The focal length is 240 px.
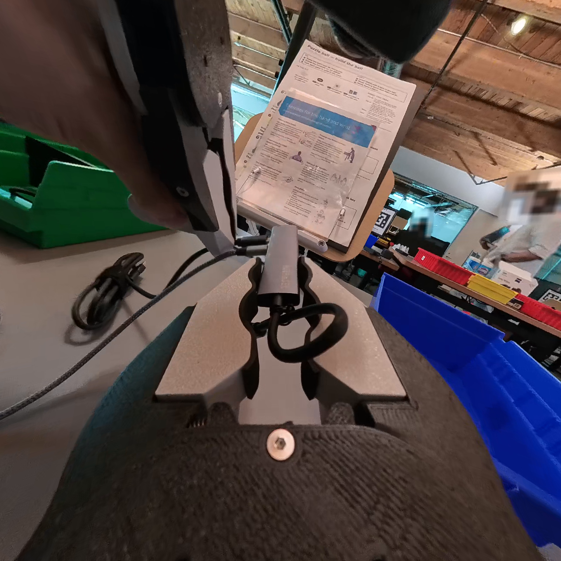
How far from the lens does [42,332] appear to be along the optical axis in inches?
7.26

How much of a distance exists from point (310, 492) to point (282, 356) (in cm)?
4.3

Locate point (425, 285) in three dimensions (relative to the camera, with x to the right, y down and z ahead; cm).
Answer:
(103.6, 3.7, 168.0)

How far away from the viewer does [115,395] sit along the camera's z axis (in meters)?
0.06

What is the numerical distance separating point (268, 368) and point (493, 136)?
6145mm

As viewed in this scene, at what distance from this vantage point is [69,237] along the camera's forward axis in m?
0.29

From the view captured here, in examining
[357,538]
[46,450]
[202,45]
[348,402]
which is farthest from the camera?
[46,450]

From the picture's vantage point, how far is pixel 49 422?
13.8 centimetres

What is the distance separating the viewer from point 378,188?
480mm

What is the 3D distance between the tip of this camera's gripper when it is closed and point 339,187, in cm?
39.4

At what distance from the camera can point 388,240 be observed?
3.16 metres

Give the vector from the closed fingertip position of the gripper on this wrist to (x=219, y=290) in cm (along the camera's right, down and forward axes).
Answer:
(-2.6, 1.9, -5.1)

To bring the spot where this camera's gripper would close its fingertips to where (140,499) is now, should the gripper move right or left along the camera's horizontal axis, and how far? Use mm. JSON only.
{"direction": "left", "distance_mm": 25}

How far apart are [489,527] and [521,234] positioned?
2.66m

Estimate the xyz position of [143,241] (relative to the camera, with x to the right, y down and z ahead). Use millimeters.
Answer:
(-228, -64, 391)

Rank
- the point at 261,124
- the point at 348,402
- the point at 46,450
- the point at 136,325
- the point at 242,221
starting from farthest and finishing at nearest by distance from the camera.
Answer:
the point at 242,221
the point at 261,124
the point at 136,325
the point at 46,450
the point at 348,402

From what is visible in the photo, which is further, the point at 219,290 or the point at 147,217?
the point at 147,217

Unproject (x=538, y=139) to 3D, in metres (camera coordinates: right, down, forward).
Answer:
(4.435, -2.424, 4.039)

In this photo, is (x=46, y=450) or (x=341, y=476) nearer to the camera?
(x=341, y=476)

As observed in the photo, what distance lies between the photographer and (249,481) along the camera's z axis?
0.146 feet

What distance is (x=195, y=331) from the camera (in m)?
0.08

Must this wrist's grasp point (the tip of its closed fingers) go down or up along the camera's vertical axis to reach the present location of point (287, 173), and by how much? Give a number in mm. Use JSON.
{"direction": "up", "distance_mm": 207}

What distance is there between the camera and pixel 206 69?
0.304 ft

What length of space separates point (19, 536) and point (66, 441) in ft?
0.13

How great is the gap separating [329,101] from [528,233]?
7.326ft

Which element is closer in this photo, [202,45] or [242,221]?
[202,45]
